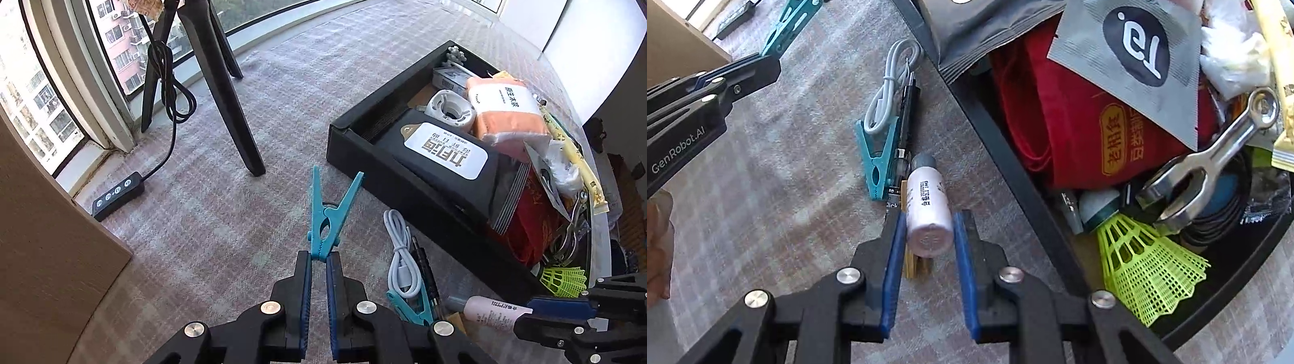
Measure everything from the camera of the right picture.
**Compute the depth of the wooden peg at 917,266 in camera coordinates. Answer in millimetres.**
~175 mm

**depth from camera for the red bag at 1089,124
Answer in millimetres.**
~117 mm

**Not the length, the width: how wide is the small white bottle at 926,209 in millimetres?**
~18 mm

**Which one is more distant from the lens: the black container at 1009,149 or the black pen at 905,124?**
the black pen

